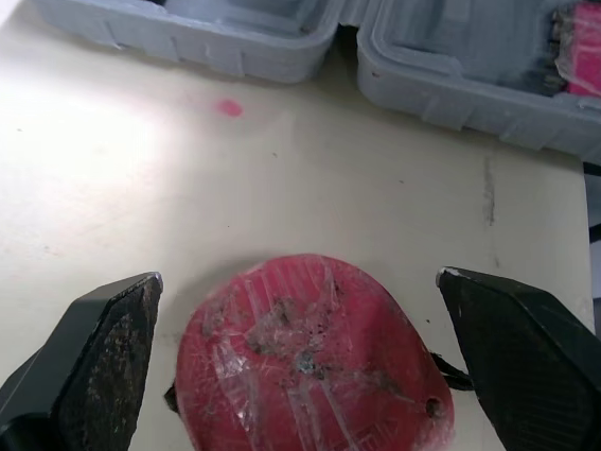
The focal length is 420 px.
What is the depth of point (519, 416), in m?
0.072
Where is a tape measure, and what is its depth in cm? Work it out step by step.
Location: (310, 376)
Edges: (189, 434), (418, 337)
Apparent size = sqrt((418 - 189)^2 + (434 - 337)^2) = 249 px
Real size ≈ 5.3 cm
Distance = focal length * real size / apparent size = 420 * 5.3 / 249 = 8.9 cm
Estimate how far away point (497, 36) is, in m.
0.139
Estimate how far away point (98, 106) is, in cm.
13.6
